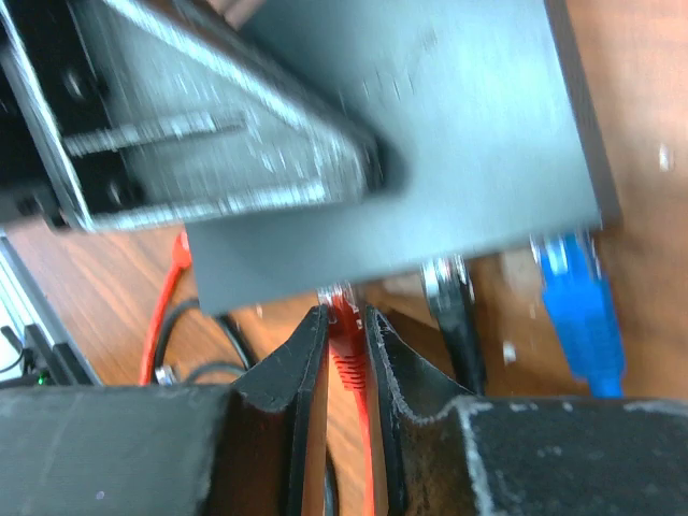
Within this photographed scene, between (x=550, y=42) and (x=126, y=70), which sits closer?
(x=550, y=42)

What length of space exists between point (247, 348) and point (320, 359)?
11.7 cm

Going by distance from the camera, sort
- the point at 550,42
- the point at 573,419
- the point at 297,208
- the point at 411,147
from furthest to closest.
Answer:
the point at 297,208
the point at 411,147
the point at 550,42
the point at 573,419

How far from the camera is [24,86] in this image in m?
0.106

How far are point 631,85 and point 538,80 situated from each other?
0.094 feet

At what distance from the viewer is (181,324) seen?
9.93 inches

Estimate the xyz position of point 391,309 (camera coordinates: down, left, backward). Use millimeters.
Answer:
(16, -14, -150)

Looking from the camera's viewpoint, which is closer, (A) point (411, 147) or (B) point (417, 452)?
(B) point (417, 452)

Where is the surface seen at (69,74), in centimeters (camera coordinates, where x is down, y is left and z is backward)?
(-5.0, 7.5, -11.0)

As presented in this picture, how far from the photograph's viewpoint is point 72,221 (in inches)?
4.80

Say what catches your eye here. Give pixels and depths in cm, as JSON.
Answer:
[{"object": "red plug", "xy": [347, 354], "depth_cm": 14.2}, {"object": "blue plug", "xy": [576, 297], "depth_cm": 9.5}, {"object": "black plug", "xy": [453, 297], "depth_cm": 11.6}]

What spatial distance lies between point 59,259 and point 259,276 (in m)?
0.351

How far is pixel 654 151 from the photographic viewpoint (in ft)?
0.315

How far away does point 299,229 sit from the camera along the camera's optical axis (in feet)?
0.454

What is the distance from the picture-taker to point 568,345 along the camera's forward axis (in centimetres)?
9.9

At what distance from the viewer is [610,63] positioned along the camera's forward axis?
3.92 inches

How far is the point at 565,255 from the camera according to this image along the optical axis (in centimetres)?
9.5
